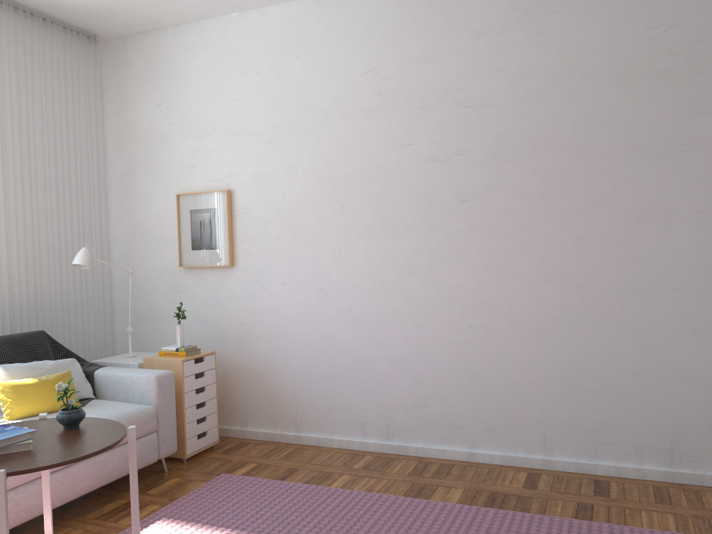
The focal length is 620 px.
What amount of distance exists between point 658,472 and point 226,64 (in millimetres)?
3646

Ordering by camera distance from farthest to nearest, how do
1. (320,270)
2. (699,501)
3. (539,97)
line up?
1. (320,270)
2. (539,97)
3. (699,501)

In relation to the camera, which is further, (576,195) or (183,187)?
(183,187)

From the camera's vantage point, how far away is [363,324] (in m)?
3.91

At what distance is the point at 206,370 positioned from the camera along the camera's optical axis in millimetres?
3974

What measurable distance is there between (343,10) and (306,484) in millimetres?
2850

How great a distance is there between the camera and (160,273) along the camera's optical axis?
4.51 m

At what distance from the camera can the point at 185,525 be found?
2.88m

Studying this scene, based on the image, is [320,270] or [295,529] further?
[320,270]

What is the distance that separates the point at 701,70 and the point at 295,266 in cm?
255

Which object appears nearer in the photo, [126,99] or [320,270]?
[320,270]

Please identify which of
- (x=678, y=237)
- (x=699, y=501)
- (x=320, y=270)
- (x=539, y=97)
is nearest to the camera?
(x=699, y=501)

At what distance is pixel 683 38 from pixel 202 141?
2996mm

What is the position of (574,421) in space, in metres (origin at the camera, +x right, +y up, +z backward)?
(1.22, -0.80, -3.44)

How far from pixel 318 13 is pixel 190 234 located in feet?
5.63

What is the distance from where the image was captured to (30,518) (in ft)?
9.00

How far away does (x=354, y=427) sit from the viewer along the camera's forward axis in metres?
3.97

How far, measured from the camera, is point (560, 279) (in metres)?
3.43

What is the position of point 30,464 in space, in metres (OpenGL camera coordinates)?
(-0.93, -0.54, -1.77)

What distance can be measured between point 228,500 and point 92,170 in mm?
2611

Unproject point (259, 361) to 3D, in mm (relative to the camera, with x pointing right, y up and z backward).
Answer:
(-659, -571, -4220)

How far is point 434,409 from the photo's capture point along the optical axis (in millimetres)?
3752

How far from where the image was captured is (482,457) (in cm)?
363
